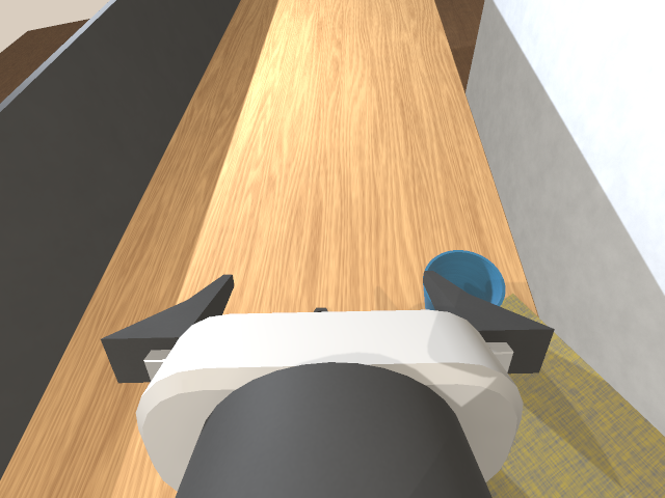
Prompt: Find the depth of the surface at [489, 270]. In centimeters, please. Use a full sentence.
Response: The surface at [489, 270] has a depth from the camera of 33.6 cm.

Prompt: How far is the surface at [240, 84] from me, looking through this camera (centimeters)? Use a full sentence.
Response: From the lens, the surface at [240, 84] is about 84.4 cm away.

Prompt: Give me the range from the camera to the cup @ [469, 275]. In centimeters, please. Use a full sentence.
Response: Measured from the camera, the cup @ [469, 275] is 36.9 cm away.

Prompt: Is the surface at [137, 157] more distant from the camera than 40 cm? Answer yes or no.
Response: yes

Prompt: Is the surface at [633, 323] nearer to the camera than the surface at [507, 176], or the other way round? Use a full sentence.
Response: Of the surface at [507, 176] and the surface at [633, 323], nearest the camera position is the surface at [633, 323].

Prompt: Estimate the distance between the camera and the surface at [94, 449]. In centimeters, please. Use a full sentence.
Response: The range from the camera to the surface at [94, 449] is 39.5 cm.

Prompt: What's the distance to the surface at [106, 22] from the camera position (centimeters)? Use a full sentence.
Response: In this image, the depth of the surface at [106, 22] is roughly 63.5 cm.

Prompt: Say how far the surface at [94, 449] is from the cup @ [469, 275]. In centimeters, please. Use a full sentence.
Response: A string stretched from the surface at [94, 449] to the cup @ [469, 275] would measure 52.6 cm.

